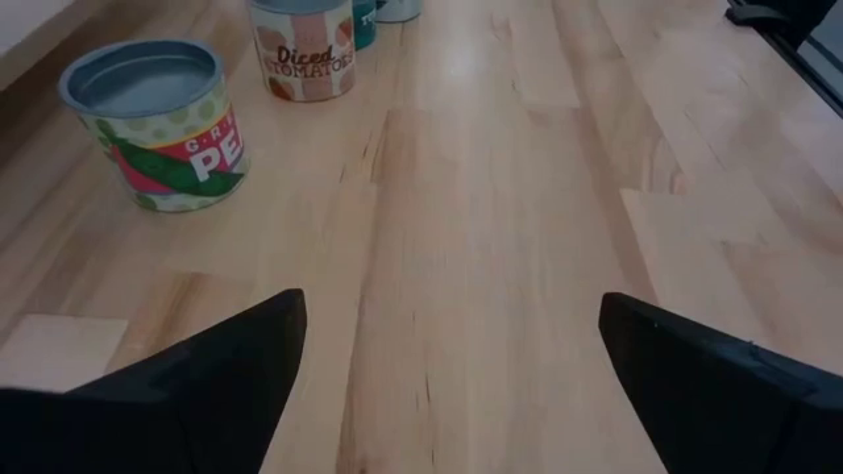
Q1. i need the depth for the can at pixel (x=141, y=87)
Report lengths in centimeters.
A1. 19.8 centimeters.

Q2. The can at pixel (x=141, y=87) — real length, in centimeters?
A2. 8.4 centimeters.

